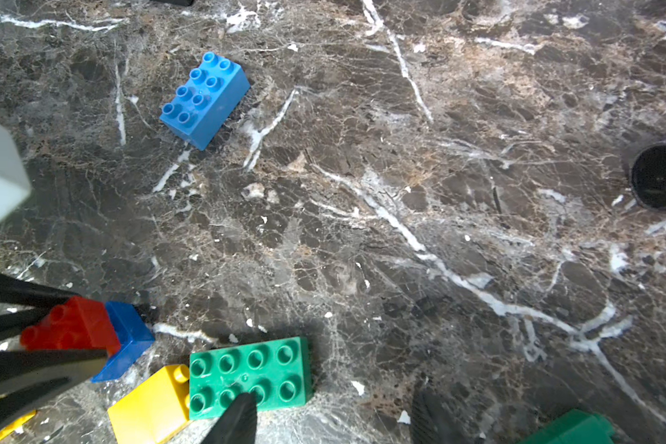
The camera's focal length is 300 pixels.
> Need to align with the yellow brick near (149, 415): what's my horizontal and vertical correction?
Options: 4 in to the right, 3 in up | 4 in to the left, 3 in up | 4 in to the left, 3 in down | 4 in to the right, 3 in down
4 in to the left, 3 in down
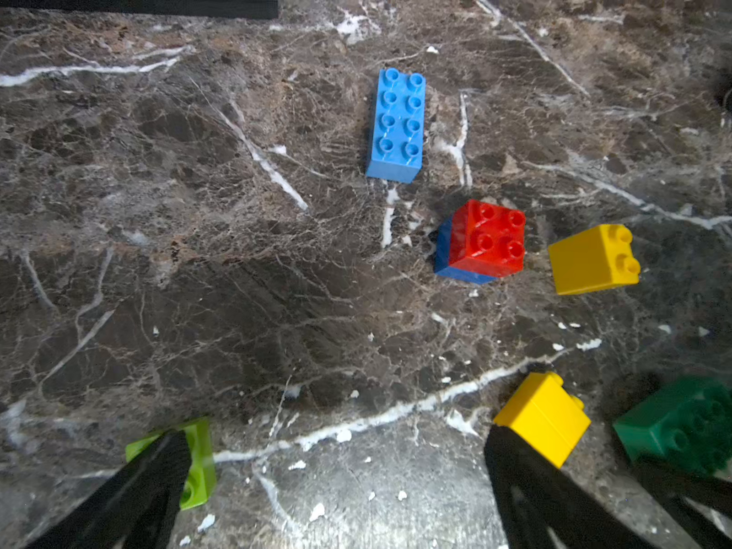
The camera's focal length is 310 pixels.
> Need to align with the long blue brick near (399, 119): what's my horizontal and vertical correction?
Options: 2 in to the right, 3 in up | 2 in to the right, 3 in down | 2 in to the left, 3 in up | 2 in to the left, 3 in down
2 in to the right, 3 in up
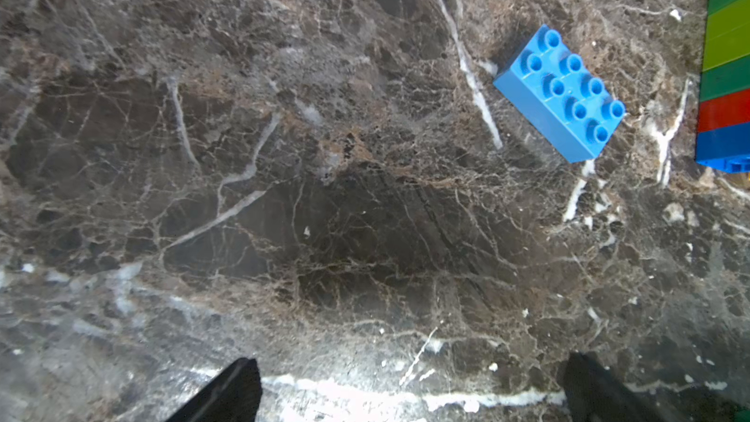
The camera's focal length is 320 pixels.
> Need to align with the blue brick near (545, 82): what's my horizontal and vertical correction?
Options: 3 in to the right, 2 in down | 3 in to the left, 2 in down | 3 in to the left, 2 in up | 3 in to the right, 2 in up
3 in to the right, 2 in up
